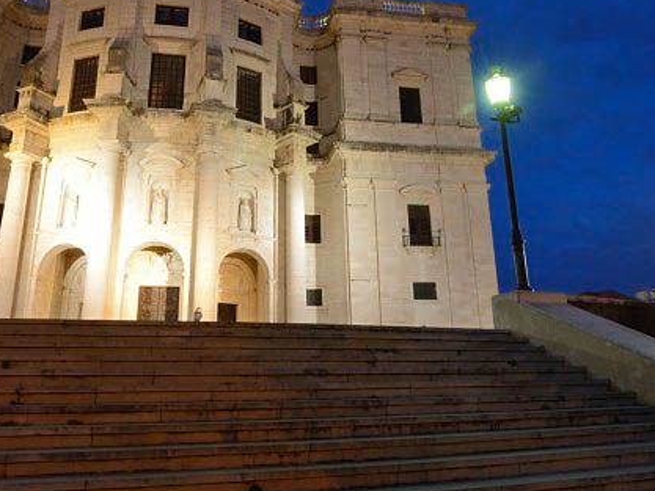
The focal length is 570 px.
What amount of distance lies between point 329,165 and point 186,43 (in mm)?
8517

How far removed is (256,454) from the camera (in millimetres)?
6551

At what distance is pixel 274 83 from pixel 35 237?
1222 cm

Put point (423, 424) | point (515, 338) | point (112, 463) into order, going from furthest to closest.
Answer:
point (515, 338) → point (423, 424) → point (112, 463)

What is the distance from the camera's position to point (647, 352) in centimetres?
955

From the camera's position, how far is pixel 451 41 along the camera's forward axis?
29487 millimetres

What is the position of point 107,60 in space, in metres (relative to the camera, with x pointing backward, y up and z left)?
(-23.42, 7.83, 9.26)

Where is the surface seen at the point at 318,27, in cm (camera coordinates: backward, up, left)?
(-2992, 1175, 52)

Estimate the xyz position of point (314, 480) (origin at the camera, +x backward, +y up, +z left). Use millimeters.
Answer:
(-6190, -2424, 137)

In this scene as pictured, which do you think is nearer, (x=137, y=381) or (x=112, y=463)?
(x=112, y=463)

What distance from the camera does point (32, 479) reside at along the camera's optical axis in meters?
5.86

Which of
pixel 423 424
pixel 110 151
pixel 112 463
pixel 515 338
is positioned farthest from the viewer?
pixel 110 151

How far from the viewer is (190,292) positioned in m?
21.8

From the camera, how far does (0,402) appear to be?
7.56 meters

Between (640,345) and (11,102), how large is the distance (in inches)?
1076

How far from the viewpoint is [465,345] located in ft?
37.0

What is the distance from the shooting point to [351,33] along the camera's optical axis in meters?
28.4

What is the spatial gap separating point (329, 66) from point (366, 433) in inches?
977

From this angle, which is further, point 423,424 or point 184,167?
point 184,167

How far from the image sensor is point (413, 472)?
6482 millimetres

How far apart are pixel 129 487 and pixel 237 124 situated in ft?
64.0

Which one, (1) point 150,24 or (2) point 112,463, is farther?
(1) point 150,24

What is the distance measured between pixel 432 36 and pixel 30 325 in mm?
25232
